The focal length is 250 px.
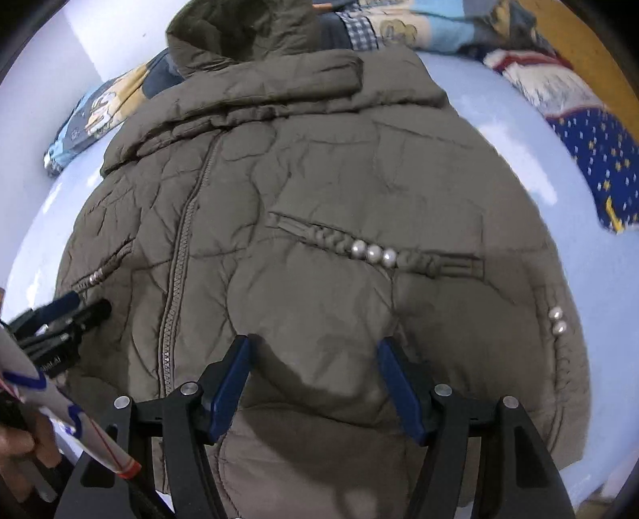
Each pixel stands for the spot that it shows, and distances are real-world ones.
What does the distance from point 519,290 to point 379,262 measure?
0.088m

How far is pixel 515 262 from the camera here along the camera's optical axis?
0.114m

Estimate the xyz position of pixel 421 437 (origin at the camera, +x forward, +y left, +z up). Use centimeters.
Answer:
(6.0, -3.4, -5.7)

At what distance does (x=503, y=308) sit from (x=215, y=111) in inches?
12.46

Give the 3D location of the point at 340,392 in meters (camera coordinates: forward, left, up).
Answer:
(0.105, -0.010, -0.063)

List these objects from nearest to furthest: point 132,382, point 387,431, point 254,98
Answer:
point 387,431 < point 132,382 < point 254,98

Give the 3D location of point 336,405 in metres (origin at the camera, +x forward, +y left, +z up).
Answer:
(0.104, -0.008, -0.070)

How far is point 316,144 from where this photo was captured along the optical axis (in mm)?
191

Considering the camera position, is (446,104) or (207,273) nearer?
(207,273)

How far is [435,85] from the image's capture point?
214 mm

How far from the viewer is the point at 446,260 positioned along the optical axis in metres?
0.125

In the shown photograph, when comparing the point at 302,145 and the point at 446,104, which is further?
the point at 446,104

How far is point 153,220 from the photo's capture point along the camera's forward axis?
0.177 meters

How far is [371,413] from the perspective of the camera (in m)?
0.100

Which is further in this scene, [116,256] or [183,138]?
[183,138]

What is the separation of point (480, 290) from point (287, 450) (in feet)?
0.426

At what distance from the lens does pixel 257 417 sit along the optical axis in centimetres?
10.2

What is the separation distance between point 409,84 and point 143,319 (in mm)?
328

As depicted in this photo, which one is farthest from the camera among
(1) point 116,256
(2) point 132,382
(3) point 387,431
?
(1) point 116,256

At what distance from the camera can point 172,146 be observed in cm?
23.4

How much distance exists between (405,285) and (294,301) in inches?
2.31

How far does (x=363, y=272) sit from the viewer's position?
0.433ft

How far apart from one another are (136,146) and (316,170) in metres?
0.252
